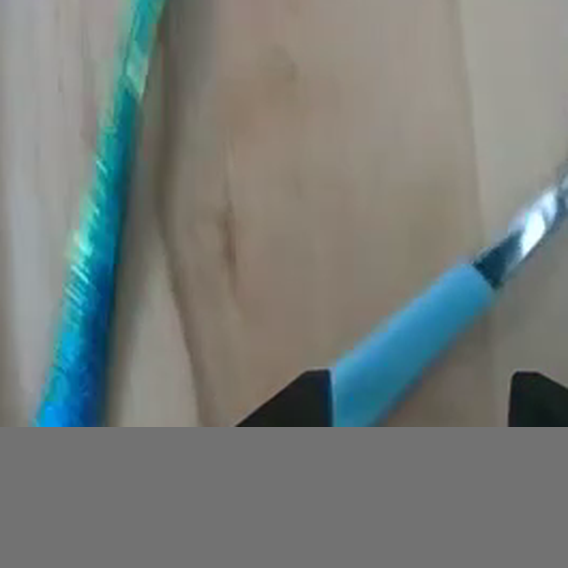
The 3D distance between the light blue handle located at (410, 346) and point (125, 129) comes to 6 centimeters.
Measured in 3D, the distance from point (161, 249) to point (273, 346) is 3 centimeters.
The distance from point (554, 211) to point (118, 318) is 8 centimeters.
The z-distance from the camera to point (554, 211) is 11 centimeters.
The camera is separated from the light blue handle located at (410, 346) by 11 centimeters.
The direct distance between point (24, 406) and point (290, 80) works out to 8 centimeters.
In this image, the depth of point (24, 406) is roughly 13 centimeters.
